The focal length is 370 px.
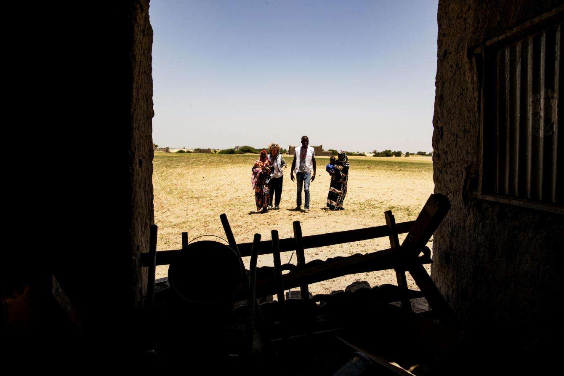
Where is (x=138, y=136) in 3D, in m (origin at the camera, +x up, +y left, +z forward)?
(0.35, 0.99, 2.54)

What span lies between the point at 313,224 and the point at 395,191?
6759 millimetres

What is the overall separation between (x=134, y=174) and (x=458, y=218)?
2480mm

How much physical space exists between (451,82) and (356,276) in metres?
2.94

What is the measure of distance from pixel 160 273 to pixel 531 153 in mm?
4669

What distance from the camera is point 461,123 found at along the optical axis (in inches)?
118

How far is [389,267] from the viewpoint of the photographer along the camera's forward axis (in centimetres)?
249

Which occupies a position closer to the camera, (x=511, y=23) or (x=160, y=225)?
(x=511, y=23)

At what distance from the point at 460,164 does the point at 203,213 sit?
28.7 feet

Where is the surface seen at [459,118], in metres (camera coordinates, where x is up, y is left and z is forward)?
(0.57, -1.45, 3.03)

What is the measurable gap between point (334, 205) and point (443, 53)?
7090 millimetres

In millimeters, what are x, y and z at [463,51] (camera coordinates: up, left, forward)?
(1075, -1432, 2926)

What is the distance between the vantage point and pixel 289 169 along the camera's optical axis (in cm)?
2420

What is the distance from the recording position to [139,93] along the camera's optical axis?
2574 millimetres

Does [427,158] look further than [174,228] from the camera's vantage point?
Yes

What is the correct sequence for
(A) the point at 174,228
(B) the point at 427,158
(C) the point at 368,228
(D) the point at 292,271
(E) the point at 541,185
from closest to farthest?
(E) the point at 541,185, (D) the point at 292,271, (C) the point at 368,228, (A) the point at 174,228, (B) the point at 427,158

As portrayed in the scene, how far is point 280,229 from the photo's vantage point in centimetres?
789

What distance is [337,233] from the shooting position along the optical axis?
3.18 m

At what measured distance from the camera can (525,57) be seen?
2.34 metres

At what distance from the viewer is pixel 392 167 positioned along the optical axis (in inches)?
1182

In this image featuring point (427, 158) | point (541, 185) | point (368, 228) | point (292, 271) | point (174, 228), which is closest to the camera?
point (541, 185)

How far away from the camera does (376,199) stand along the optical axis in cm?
1223

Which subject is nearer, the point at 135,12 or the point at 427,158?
the point at 135,12
